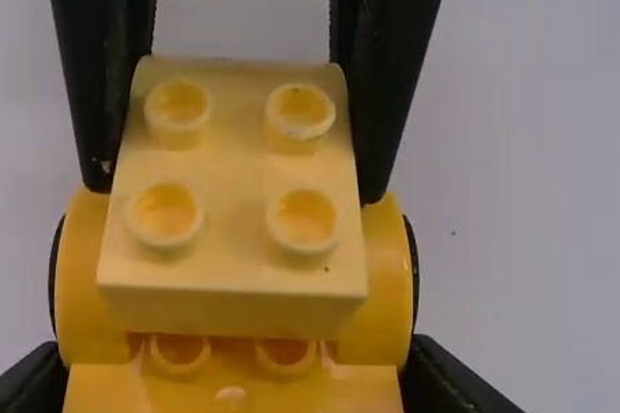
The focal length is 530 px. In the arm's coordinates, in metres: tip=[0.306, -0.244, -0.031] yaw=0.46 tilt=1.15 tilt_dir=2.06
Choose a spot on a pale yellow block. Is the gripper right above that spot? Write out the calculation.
Pale yellow block: at (229, 203)
Where the gripper would land: (236, 368)
Error right in the picture ~ 0.001 m
Error up in the picture ~ 0.007 m
Picture right, in the arm's axes = (cos(yaw), sin(yaw)) = (cos(0.46), sin(0.46)) = (0.896, 0.444)
Picture up, in the arm's axes = (-sin(yaw), cos(yaw)) = (-0.444, 0.896)
Move = error right * picture right + error up * picture up = 0.001 * (0.896, 0.444) + 0.007 * (-0.444, 0.896) = (-0.002, 0.007) m
New position = tip + move = (0.306, -0.244) + (-0.002, 0.007) = (0.304, -0.237) m
Distance to move = sqrt((-0.002)**2 + 0.007**2) = 0.007 m
Lined up (within 0.02 m)? 0.007 < 0.02, so yes
